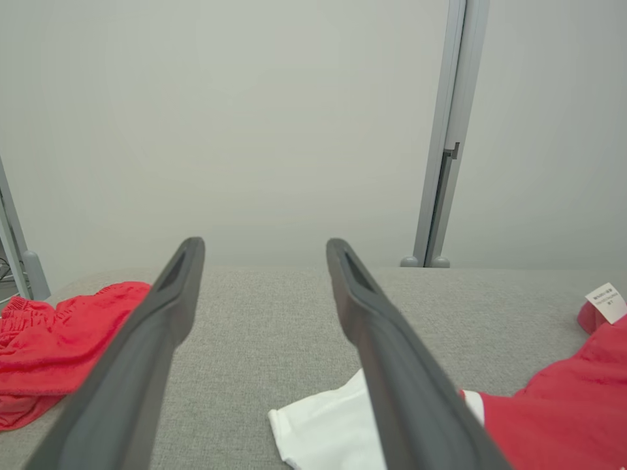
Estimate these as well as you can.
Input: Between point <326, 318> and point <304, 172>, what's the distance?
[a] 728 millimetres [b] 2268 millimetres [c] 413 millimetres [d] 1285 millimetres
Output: c
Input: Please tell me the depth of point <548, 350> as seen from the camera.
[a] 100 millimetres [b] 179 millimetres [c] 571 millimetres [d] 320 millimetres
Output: d
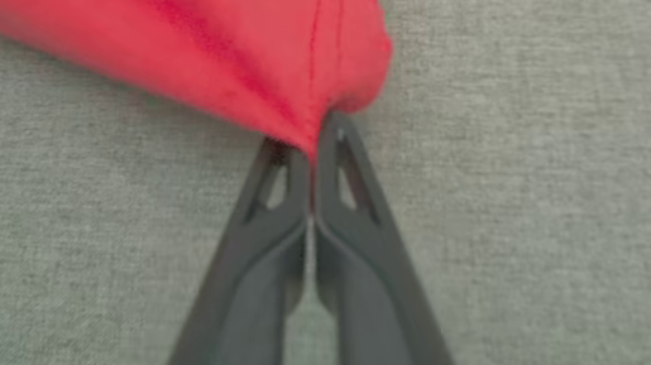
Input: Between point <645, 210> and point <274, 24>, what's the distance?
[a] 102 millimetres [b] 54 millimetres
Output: a
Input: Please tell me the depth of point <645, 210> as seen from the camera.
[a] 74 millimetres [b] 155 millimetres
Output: b
